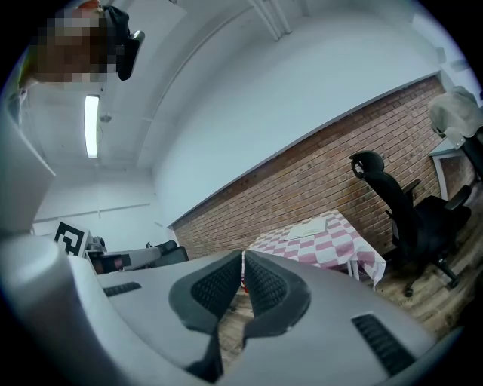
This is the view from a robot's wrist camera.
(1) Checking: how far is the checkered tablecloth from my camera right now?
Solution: 0.390 m.
